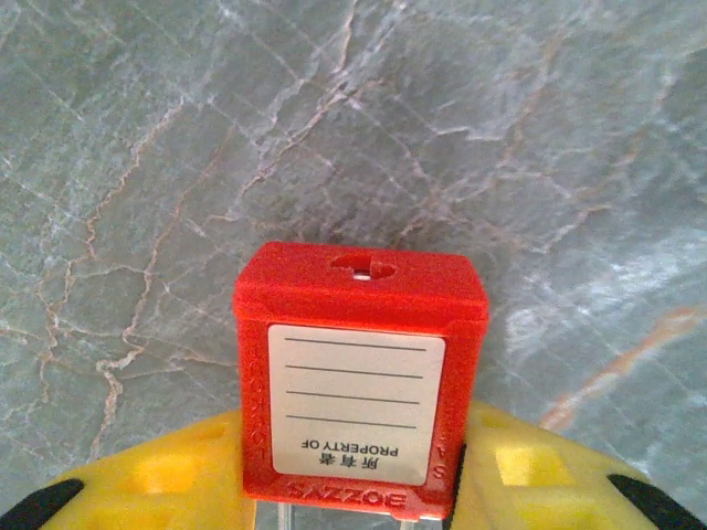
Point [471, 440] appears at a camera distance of 7.3 cm.
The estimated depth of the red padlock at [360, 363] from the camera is 7.1 cm.
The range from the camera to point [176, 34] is 8.2 cm.
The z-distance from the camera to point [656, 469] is 10.2 cm.
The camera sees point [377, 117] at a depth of 8.4 cm.
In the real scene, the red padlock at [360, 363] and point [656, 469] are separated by 8.4 cm, point to point.
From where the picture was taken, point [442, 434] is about 7.4 cm away.
